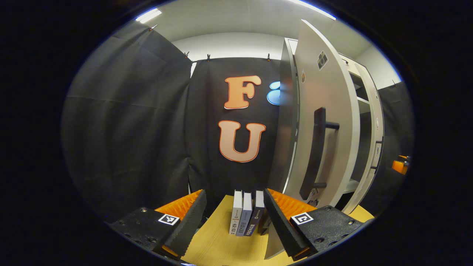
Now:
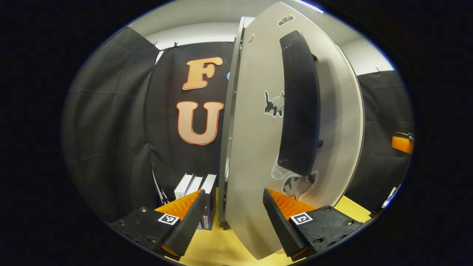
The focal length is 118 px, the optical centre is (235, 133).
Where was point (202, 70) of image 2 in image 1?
[242, 89]
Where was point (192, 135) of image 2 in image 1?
[234, 153]
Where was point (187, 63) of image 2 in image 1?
[226, 80]
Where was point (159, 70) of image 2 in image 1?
[195, 84]
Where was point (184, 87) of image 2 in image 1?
[226, 106]
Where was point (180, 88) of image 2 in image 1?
[221, 107]
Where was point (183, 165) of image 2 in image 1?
[223, 180]
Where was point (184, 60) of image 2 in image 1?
[221, 76]
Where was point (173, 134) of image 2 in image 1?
[214, 150]
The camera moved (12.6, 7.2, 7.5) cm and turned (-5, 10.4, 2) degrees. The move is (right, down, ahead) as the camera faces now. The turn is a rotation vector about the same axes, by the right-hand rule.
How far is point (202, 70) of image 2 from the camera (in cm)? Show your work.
Same point in image 1: (242, 89)
Lens distortion: too large to triangulate
Depth by eye ≈ 70.9 cm
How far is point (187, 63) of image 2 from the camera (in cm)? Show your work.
Same point in image 1: (226, 80)
Lens distortion: too large to triangulate
Depth by eye ≈ 70.9 cm
